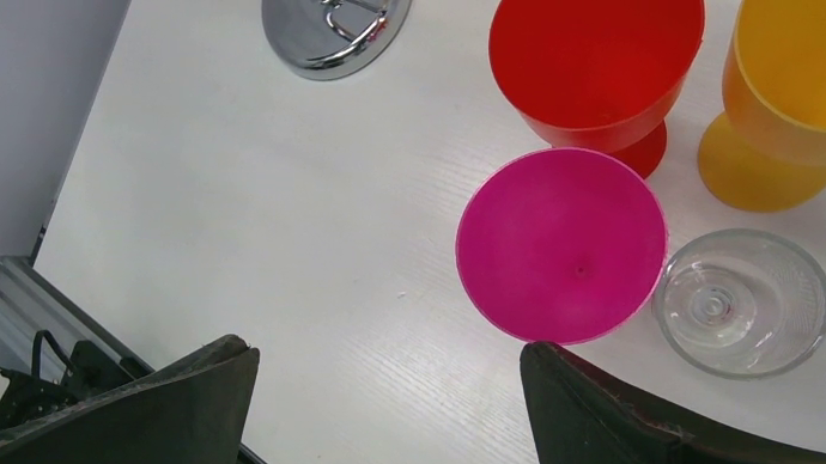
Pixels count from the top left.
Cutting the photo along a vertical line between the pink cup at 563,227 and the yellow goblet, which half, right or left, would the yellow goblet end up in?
right
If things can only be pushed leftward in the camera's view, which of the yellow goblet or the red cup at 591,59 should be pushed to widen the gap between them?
the red cup
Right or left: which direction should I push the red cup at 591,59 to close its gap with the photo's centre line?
left
